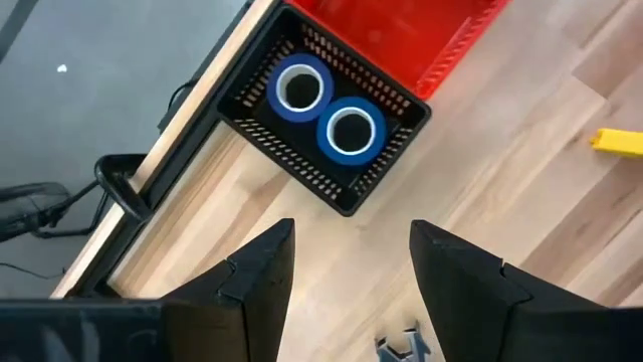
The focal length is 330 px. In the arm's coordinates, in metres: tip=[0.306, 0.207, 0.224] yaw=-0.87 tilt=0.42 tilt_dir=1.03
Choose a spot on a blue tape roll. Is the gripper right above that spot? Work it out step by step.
Blue tape roll: pixel (299, 63)
Where the gripper would land: (366, 213)
Error right in the picture ~ -0.058 m
Error up in the picture ~ 0.138 m
Picture right, in the arm's axes = (cos(yaw), sin(yaw)) = (cos(-0.87), sin(-0.87)) = (0.645, -0.764)
Picture up, in the arm's axes = (-sin(yaw), cos(yaw)) = (0.764, 0.645)
Move = error right * picture right + error up * picture up = -0.058 * (0.645, -0.764) + 0.138 * (0.764, 0.645) = (0.068, 0.133) m
Goal = tip + move = (0.306, 0.207) + (0.068, 0.133) = (0.374, 0.340) m
Distance to move = sqrt(0.068**2 + 0.133**2) = 0.149 m
Lined up (within 0.02 m)? 0.149 >= 0.02, so no
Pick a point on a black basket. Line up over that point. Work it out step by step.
Black basket: pixel (288, 35)
Where the gripper would land: (366, 213)
Error right in the picture ~ -0.068 m
Error up in the picture ~ 0.165 m
Picture right, in the arm's axes = (cos(yaw), sin(yaw)) = (cos(-0.87), sin(-0.87)) = (0.645, -0.764)
Picture up, in the arm's axes = (-sin(yaw), cos(yaw)) = (0.764, 0.645)
Move = error right * picture right + error up * picture up = -0.068 * (0.645, -0.764) + 0.165 * (0.764, 0.645) = (0.082, 0.158) m
Goal = tip + move = (0.306, 0.207) + (0.082, 0.158) = (0.388, 0.365) m
Distance to move = sqrt(0.082**2 + 0.158**2) = 0.178 m
Already lined up (within 0.02 m)? 0.178 >= 0.02, so no
